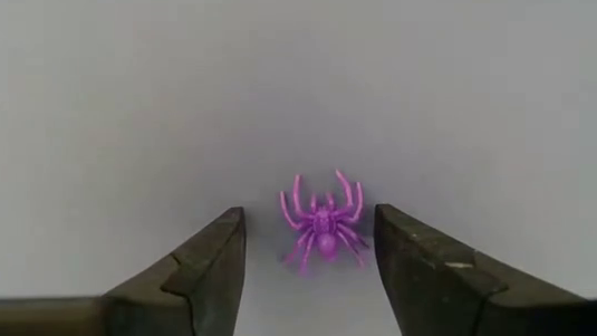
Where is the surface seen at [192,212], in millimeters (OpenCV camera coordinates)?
(-32, 13, 107)

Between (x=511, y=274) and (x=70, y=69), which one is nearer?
(x=511, y=274)

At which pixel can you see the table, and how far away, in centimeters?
(276, 68), 10.3 centimeters

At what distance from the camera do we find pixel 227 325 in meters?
0.083

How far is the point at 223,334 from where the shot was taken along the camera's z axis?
0.260 feet

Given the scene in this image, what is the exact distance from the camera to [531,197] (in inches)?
4.34

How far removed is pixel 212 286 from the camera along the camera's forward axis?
69 mm

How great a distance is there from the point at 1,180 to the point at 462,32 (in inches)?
5.58

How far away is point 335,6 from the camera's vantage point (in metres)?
0.101

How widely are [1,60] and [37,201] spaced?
1.67 inches

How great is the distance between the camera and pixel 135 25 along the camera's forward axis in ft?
0.326

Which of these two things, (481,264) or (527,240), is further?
(527,240)

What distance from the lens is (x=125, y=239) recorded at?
107 millimetres

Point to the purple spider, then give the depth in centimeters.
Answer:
(321, 223), 10.8 centimeters

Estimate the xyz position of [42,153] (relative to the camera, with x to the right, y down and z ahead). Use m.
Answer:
(-0.076, -0.004, 0.103)

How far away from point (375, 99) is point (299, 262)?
53 millimetres

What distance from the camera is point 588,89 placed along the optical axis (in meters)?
0.107

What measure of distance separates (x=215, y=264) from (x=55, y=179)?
0.220ft
